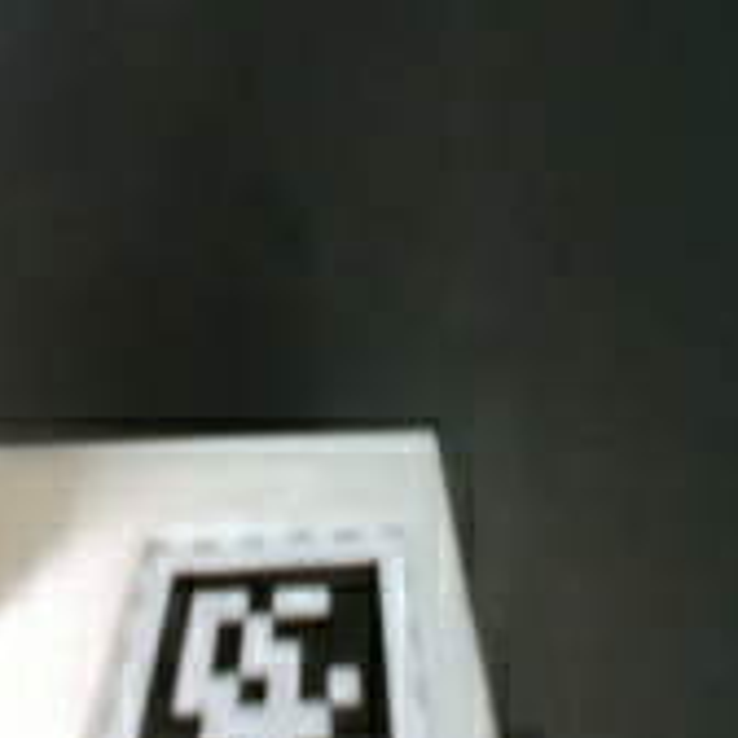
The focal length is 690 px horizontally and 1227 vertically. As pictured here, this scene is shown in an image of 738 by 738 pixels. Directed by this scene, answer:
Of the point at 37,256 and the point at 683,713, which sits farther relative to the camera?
the point at 683,713

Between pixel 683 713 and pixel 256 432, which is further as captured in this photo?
pixel 683 713

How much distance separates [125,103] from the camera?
0.13 metres

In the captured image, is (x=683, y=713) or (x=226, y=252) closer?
(x=226, y=252)

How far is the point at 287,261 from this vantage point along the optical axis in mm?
137

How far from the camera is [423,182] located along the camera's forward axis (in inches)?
5.36

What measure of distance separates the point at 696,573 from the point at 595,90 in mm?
68

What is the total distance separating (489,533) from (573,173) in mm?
46

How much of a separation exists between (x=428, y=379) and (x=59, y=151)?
76mm

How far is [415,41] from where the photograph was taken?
131mm

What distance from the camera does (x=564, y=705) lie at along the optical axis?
164mm

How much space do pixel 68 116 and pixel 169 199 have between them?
20mm

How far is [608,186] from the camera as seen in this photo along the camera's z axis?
0.14 m

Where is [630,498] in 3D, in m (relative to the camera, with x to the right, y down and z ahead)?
(0.057, 0.016, 0.154)

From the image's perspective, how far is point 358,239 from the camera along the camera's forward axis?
5.40 inches

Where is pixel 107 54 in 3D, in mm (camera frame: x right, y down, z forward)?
(-48, -32, 126)

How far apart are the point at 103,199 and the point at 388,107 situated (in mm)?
55

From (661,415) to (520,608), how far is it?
1.50 inches

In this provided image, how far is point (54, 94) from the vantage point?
0.13 meters

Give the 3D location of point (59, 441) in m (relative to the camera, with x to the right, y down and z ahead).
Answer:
(-0.064, 0.008, 0.140)

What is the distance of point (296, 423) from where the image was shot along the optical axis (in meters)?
0.14
